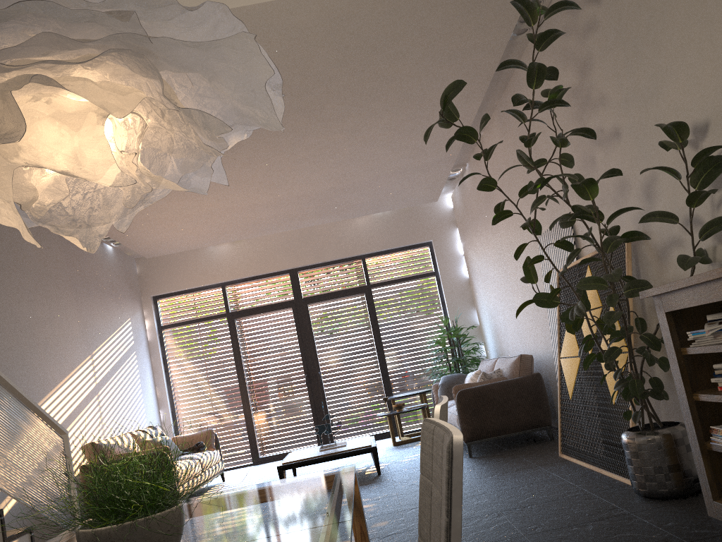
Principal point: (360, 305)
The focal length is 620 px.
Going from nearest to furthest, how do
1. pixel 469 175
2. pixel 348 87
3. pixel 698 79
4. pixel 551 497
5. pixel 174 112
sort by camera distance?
1. pixel 174 112
2. pixel 698 79
3. pixel 551 497
4. pixel 469 175
5. pixel 348 87

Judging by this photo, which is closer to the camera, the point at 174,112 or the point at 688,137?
the point at 174,112

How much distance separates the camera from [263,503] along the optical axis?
187 centimetres

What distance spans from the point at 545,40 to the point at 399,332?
651 cm

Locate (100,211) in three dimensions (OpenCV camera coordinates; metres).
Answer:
(-0.71, -0.26, 1.70)

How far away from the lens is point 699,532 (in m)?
2.93

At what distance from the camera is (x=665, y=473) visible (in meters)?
3.52

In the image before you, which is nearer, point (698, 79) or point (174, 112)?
point (174, 112)

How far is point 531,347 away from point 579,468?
2504 mm

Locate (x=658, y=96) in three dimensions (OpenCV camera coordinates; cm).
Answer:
(171, -120, 359)

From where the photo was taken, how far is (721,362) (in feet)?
10.5

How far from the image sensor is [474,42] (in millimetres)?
4950

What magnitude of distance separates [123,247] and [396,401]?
4.74 meters

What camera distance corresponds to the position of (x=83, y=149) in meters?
1.39

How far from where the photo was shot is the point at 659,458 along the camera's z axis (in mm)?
3531

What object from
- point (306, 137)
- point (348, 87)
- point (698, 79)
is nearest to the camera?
point (698, 79)

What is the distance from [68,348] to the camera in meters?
7.00

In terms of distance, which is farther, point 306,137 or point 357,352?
point 357,352

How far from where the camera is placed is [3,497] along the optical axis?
17.2ft

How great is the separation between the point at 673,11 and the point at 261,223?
21.0 ft

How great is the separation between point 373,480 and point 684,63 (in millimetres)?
4440

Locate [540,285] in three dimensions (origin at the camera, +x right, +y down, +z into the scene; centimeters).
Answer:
(184, -20, 641)

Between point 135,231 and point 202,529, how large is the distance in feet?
23.1
